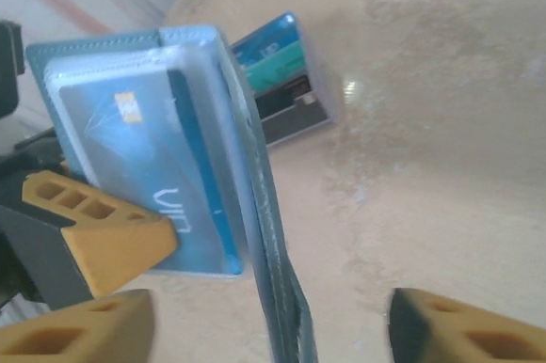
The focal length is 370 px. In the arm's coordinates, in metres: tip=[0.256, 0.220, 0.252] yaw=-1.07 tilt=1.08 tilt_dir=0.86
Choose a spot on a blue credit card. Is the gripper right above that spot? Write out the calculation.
Blue credit card: at (136, 170)
Where the gripper would land: (454, 352)
Gap right in the picture ≈ -0.058 m
Gap up in the picture ≈ 0.054 m
Picture right, in the arm's axes = (cos(yaw), sin(yaw)) = (cos(-1.07), sin(-1.07)) = (0.480, -0.877)
Picture up, in the arm's axes = (-sin(yaw), cos(yaw)) = (0.877, 0.480)
Move = gap right · picture right + gap up · picture up = -0.058 · (0.480, -0.877) + 0.054 · (0.877, 0.480) = (0.020, 0.077) m
Goal = tip + move = (0.256, 0.220) + (0.020, 0.077) = (0.276, 0.297) m
Distance to move = √(0.020² + 0.077²) = 0.080 m
Lined up (within 0.02 m)? 0.080 ≥ 0.02, so no
